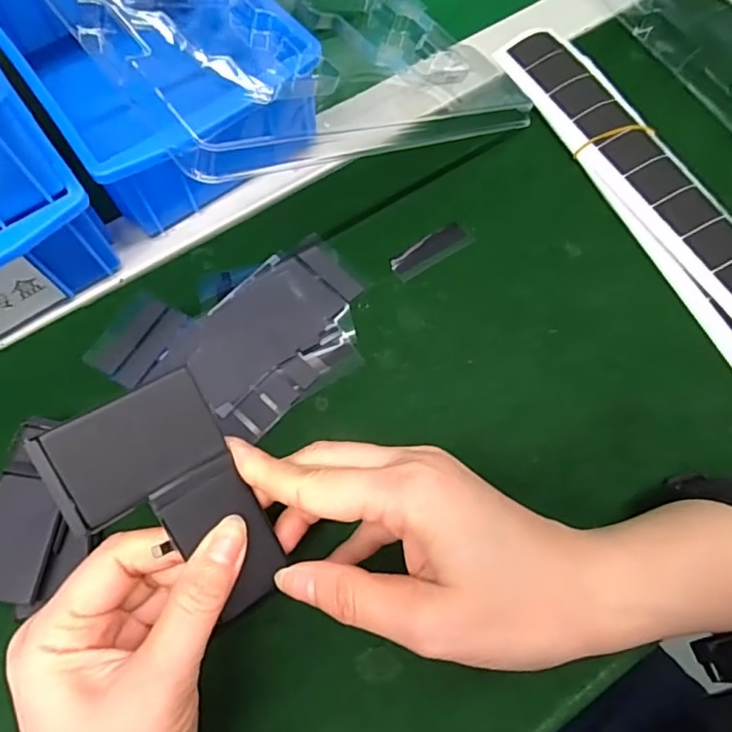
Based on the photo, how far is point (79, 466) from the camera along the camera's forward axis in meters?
0.19

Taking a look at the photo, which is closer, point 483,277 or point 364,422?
point 364,422

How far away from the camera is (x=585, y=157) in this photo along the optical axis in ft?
1.11

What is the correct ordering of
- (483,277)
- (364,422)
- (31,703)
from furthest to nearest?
(483,277), (364,422), (31,703)

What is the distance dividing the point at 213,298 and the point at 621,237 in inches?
9.32

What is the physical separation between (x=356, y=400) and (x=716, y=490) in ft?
0.53

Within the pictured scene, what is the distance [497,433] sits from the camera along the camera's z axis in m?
0.28

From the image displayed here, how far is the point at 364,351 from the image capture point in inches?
11.65

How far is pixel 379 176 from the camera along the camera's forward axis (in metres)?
0.34

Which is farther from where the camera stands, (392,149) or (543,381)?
(392,149)

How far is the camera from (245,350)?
0.29m

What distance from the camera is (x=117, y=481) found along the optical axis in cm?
19.4

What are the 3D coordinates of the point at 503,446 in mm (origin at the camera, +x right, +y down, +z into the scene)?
(68, 40, 274)

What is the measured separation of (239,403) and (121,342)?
7.5cm

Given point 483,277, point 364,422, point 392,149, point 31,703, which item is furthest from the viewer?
point 392,149

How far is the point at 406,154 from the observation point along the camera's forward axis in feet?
1.13

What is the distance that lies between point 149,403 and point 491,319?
18.2 cm

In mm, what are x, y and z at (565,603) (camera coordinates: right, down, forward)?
(64, 76, 176)

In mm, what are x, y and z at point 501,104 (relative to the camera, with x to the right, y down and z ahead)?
(87, -168, 354)

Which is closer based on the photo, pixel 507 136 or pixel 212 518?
pixel 212 518

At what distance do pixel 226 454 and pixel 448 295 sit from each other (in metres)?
0.15

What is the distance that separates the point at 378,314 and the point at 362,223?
0.202 feet

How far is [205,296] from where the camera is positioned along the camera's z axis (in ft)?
1.00
